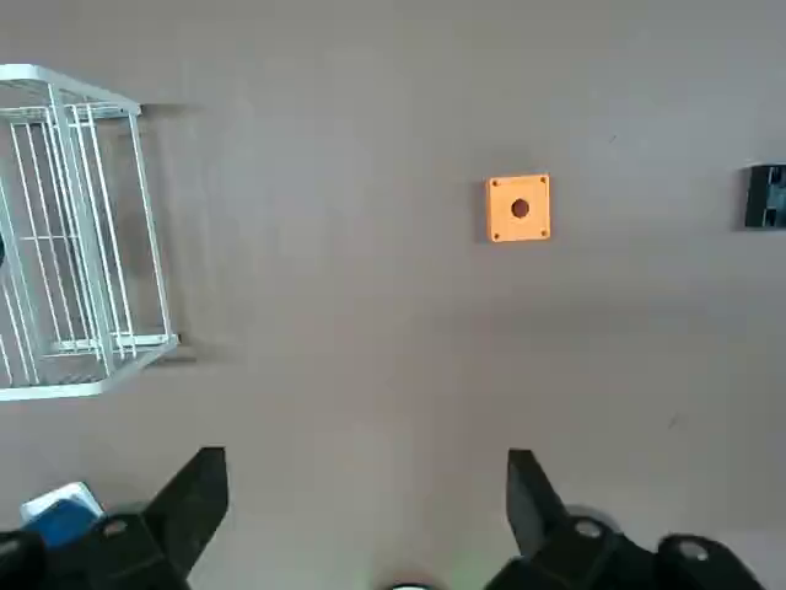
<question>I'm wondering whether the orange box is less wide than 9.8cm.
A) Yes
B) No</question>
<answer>A</answer>
